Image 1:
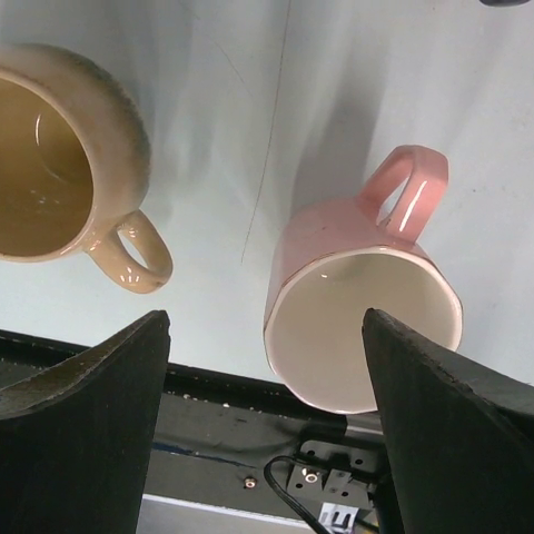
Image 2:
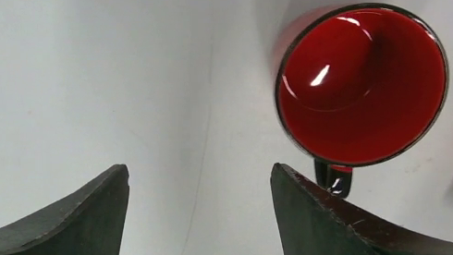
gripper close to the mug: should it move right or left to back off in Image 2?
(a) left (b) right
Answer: (a) left
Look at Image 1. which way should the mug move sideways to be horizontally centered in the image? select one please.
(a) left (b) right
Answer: (b) right
